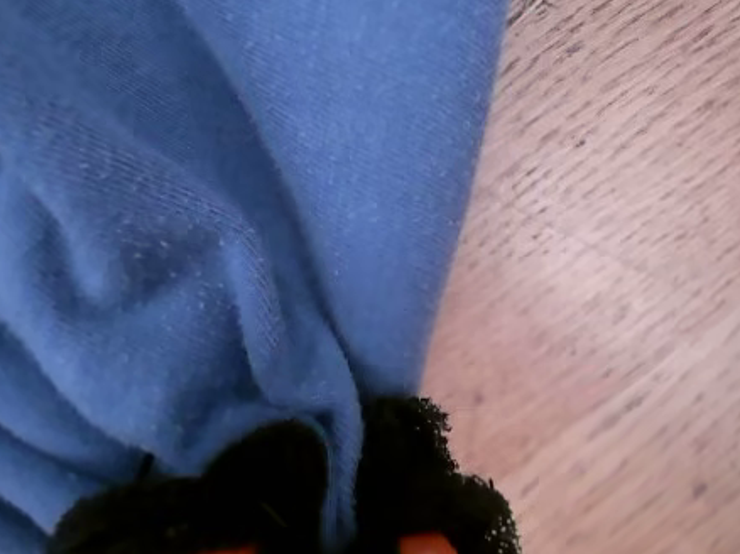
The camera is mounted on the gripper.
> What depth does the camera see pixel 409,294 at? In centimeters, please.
About 12.4 cm.
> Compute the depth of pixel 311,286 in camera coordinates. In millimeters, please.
Estimated at 118 mm.
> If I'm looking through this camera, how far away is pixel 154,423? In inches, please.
The depth is 4.2 in.
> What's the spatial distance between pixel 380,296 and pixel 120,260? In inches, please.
Roughly 2.1 in.
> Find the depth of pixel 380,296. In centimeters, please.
The depth is 12.2 cm.
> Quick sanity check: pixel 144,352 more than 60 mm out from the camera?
yes
